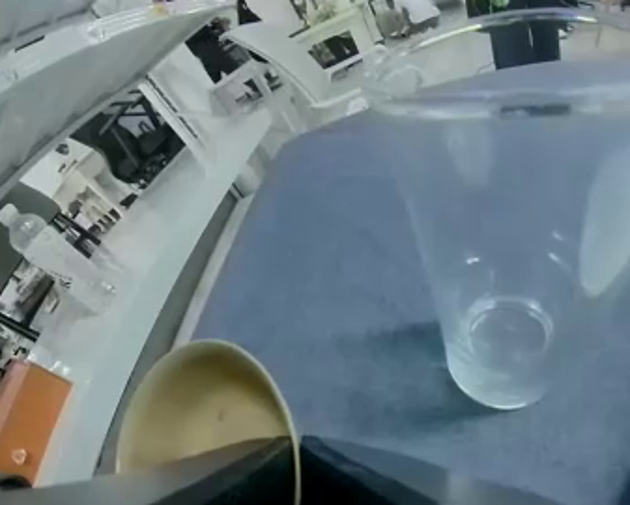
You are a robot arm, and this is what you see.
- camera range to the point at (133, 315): 0.359 metres.
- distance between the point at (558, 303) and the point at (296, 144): 0.377 metres.
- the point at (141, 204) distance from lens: 0.871 metres.
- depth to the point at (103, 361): 0.299 metres.
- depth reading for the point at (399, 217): 0.213 metres.
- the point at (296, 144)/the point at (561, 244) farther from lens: The point at (296, 144).
